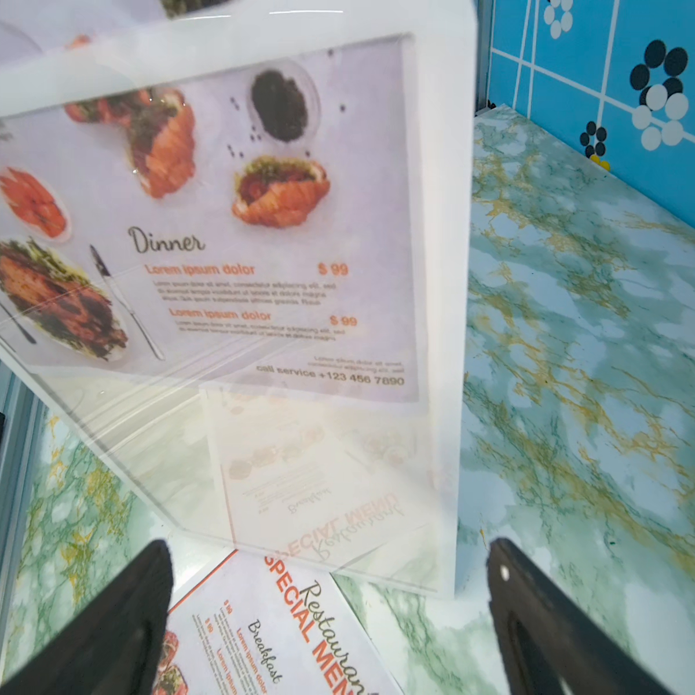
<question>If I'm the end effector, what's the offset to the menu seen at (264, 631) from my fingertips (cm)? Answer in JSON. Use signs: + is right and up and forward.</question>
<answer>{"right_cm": -4.1, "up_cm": -21.0, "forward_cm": 9.9}</answer>
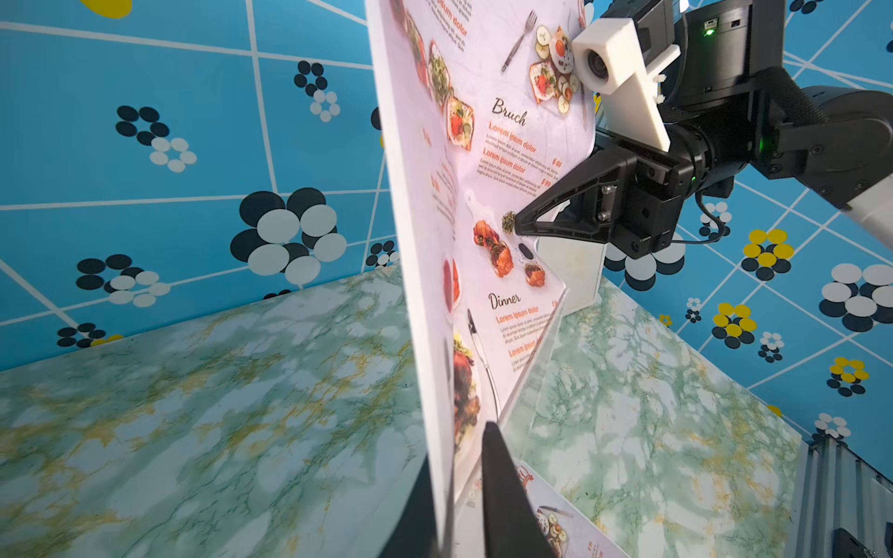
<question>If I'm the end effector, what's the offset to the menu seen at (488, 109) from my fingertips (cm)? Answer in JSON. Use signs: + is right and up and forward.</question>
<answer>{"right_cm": 1.6, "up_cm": 8.0, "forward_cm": 14.1}</answer>
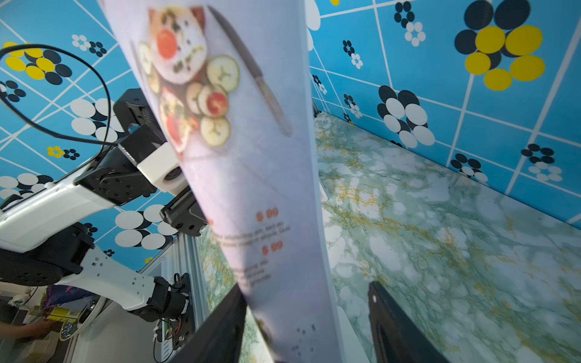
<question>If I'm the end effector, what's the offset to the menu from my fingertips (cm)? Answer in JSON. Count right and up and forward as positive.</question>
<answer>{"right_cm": -2.4, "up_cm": 9.1, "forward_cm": 0.0}</answer>
